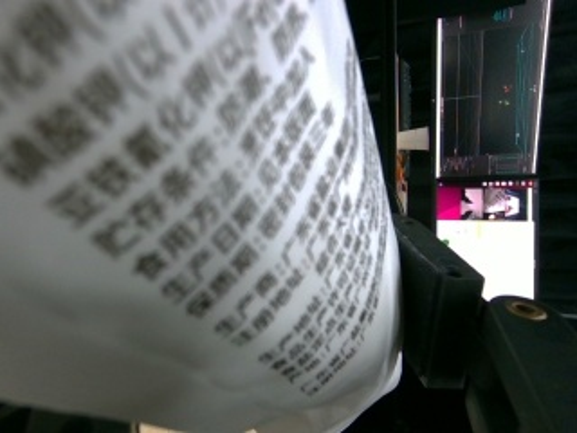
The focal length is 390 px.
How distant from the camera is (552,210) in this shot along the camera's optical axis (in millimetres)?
2014

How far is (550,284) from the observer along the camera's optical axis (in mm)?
2052

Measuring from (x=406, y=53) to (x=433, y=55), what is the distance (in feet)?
0.37

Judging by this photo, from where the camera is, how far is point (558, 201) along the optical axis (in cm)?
200.4

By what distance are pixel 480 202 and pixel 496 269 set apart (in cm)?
30.8

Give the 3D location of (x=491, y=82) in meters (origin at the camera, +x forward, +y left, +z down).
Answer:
(1.717, -0.842, -0.562)

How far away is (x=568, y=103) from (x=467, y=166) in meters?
0.58

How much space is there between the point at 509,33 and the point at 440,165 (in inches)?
22.54

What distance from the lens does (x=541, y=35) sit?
165.4 centimetres

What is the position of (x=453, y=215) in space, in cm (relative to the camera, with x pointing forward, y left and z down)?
(183.9, -73.7, -0.4)

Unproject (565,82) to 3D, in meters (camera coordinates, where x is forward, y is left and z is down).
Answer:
(1.893, -1.246, -0.609)

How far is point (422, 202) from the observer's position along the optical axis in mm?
1872

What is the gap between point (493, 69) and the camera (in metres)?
1.71

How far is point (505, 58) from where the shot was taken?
168.8 cm

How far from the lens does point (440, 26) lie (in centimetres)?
170.6

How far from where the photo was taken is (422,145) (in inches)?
60.98
